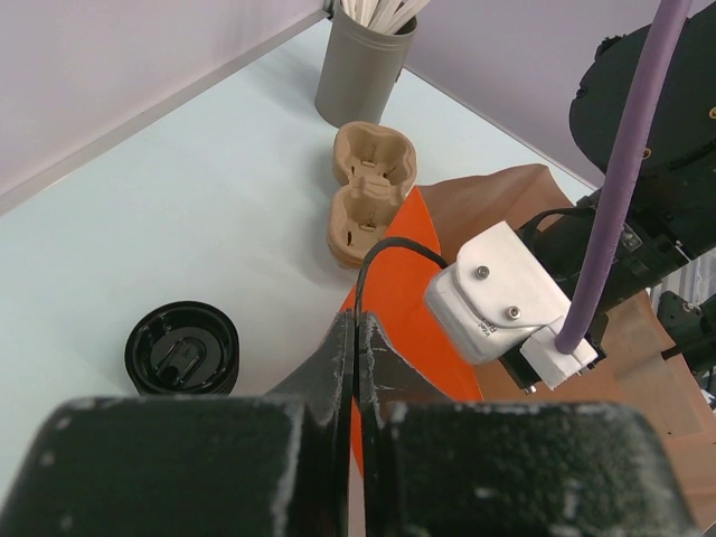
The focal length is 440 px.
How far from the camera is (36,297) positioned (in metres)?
0.413

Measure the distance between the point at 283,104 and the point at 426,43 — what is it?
1.106 feet

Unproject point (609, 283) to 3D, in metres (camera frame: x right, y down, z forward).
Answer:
(0.126, 0.006, 0.222)

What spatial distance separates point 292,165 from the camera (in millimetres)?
588

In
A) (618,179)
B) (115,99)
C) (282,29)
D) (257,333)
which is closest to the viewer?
(618,179)

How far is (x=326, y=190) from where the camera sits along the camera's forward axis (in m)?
0.582

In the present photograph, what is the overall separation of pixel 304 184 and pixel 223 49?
10.24 inches

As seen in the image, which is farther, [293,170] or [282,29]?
[282,29]

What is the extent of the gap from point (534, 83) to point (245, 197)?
1.802 ft

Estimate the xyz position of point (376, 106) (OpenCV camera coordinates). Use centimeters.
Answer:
(2.1, -23.9, 63.1)

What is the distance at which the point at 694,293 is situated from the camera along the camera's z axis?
68.6 centimetres

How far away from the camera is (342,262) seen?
0.483m

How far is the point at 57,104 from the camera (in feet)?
1.511

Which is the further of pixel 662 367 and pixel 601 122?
pixel 662 367

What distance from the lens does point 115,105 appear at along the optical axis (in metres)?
0.529

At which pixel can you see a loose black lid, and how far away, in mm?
[181,349], 381 mm

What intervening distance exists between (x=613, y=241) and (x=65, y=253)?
49.2 cm

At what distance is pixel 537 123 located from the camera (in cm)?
80.1
